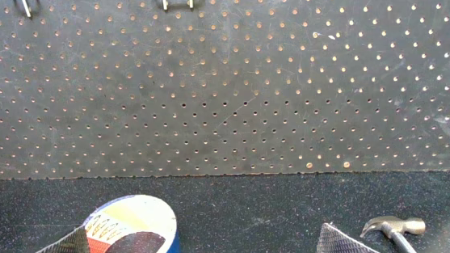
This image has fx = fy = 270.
Q1. If you stood beside the camera facing the same way as the lens, which side is the hammer at x=391, y=225 on, right or left?
A1. right

Q2. From the camera's view, to sweep the hammer at x=391, y=225 away from the gripper, do you sweep to the left?
A2. no

